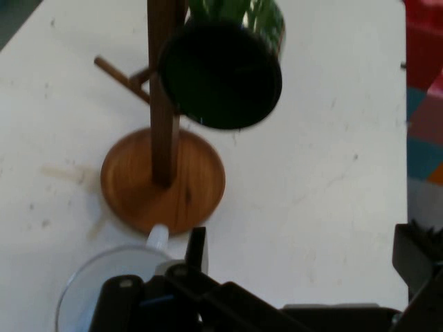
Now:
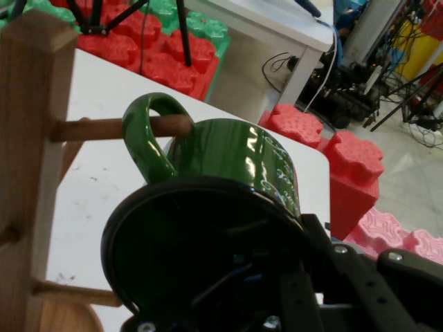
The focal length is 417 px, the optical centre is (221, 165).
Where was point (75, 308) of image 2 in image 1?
[196, 143]
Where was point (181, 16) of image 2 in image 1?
out of view
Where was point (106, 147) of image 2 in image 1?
hidden
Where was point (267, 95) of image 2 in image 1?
out of view
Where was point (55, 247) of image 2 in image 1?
hidden
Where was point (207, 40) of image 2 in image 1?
out of view
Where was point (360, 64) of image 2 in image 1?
out of view
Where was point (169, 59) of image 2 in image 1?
out of view
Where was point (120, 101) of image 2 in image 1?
out of view
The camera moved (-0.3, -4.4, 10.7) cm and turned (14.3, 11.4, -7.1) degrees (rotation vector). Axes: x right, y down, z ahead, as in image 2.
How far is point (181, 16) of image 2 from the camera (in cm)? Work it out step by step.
Same point in image 1: out of view, so can't triangulate
Estimated depth ≈ 91.3 cm
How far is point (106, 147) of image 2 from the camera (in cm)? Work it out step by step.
Same point in image 1: hidden, so can't triangulate
Estimated depth ≈ 59.8 cm
